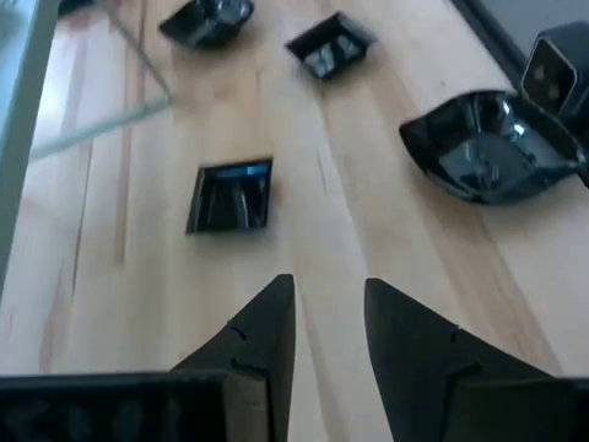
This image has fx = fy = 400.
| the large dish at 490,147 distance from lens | 9.9 inches |
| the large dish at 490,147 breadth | 3.0 inches |
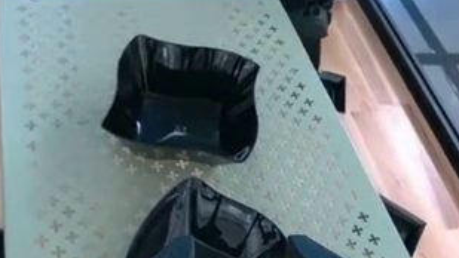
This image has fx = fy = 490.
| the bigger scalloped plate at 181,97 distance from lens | 12.9 inches |
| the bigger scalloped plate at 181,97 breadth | 3.4 inches |
